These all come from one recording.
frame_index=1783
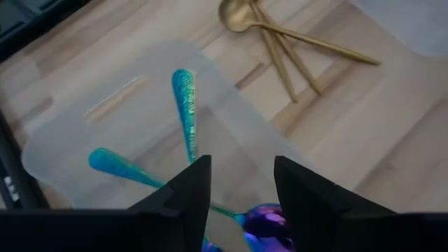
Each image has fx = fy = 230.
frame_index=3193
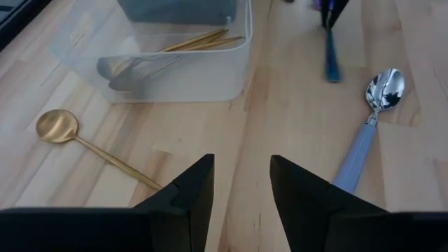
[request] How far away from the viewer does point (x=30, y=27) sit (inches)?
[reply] ~14.5 inches.
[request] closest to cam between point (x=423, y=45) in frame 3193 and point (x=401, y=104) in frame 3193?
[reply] Point (x=401, y=104) in frame 3193.
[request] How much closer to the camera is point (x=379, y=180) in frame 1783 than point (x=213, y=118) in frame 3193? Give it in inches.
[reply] 2.5 inches.
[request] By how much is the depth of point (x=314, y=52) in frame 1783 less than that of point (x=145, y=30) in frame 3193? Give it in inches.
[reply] 4.0 inches.
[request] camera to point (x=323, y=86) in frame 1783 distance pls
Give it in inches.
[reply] ~8.9 inches.
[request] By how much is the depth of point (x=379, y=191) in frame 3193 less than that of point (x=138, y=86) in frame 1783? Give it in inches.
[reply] 1.6 inches.
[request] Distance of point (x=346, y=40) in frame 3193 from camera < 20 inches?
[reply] Yes.
